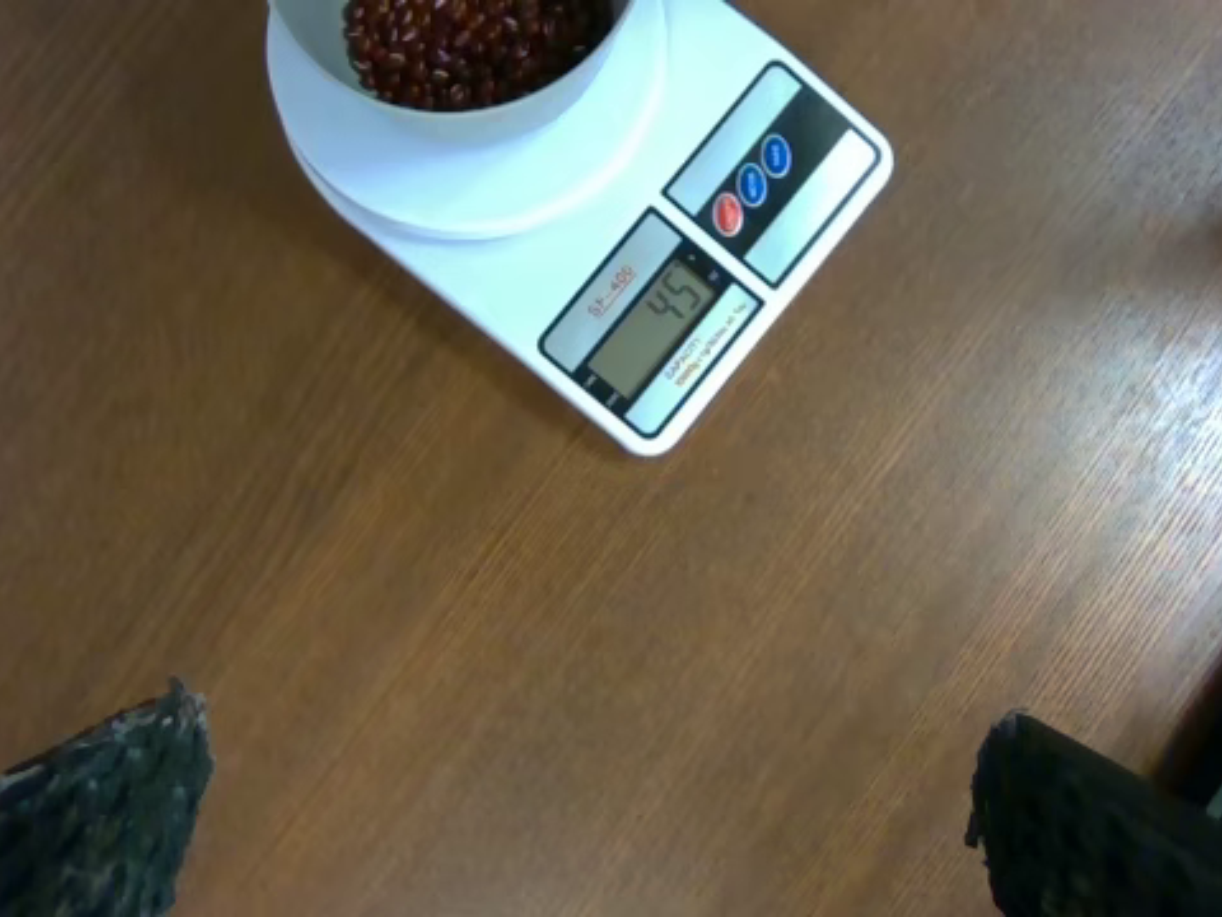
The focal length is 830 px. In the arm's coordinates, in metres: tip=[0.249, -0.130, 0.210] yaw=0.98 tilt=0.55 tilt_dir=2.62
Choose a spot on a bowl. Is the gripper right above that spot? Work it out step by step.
Bowl: pixel (469, 123)
Going straight down, the gripper lands at: (626, 604)
Offset right in the picture ≈ -0.046 m
Offset up in the picture ≈ 0.148 m
Picture right, in the arm's axes = (cos(yaw), sin(yaw)) = (cos(0.98), sin(0.98)) = (0.557, 0.830)
Picture up, in the arm's axes = (-sin(yaw), cos(yaw)) = (-0.830, 0.557)
Move = offset right × picture right + offset up × picture up = -0.046 × (0.557, 0.830) + 0.148 × (-0.830, 0.557) = (-0.148, 0.044) m
Target = tip + move = (0.249, -0.130) + (-0.148, 0.044) = (0.101, -0.086) m
Distance to move = √((-0.148)² + 0.044²) = 0.154 m
Lined up (within 0.02 m)? 0.154 ≥ 0.02, so no
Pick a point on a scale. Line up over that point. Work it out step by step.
Scale: pixel (622, 233)
Going straight down, the gripper lands at: (626, 604)
Offset right in the picture ≈ -0.001 m
Offset up in the picture ≈ 0.136 m
Picture right, in the arm's axes = (cos(yaw), sin(yaw)) = (cos(0.98), sin(0.98)) = (0.557, 0.830)
Picture up, in the arm's axes = (-sin(yaw), cos(yaw)) = (-0.830, 0.557)
Move = offset right × picture right + offset up × picture up = -0.001 × (0.557, 0.830) + 0.136 × (-0.830, 0.557) = (-0.113, 0.075) m
Target = tip + move = (0.249, -0.130) + (-0.113, 0.075) = (0.136, -0.055) m
Distance to move = √((-0.113)² + 0.075²) = 0.136 m
Already lined up (within 0.02 m)? 0.136 ≥ 0.02, so no
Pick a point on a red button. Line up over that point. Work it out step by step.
Red button: pixel (731, 215)
Going straight down, the gripper lands at: (626, 604)
Offset right in the picture ≈ 0.039 m
Offset up in the picture ≈ 0.145 m
Picture right, in the arm's axes = (cos(yaw), sin(yaw)) = (cos(0.98), sin(0.98)) = (0.557, 0.830)
Picture up, in the arm's axes = (-sin(yaw), cos(yaw)) = (-0.830, 0.557)
Move = offset right × picture right + offset up × picture up = 0.039 × (0.557, 0.830) + 0.145 × (-0.830, 0.557) = (-0.099, 0.113) m
Target = tip + move = (0.249, -0.130) + (-0.099, 0.113) = (0.150, -0.017) m
Distance to move = √((-0.099)² + 0.113²) = 0.150 m
Already lined up (within 0.02 m)? 0.150 ≥ 0.02, so no
